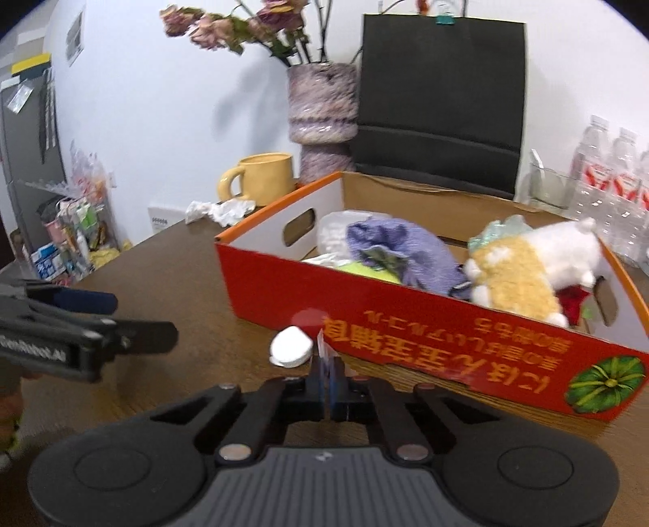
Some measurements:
Question: Answer this for the image: the spot at pixel (140, 227) closer to the camera than the small white case at (291, 346)? Answer yes or no.
Answer: no

Question: What's the distance from my viewpoint to the spot at pixel (540, 281)? Roughly is fine.
Answer: about 15cm

Question: Quick check: how far is the small white case at (291, 346) from the spot at pixel (515, 98)? Roughly is fine.
Answer: about 41cm

Question: Determine whether the spot at pixel (380, 403) or the spot at pixel (236, 271) is closer to the camera.
Answer: the spot at pixel (380, 403)

Question: Could you estimate how far the spot at pixel (241, 358) is from the camera? Roughly is fine.
Answer: about 21cm

Question: How far is the spot at pixel (241, 358) from the spot at pixel (236, 271)? Roughly is fine.
Answer: about 6cm

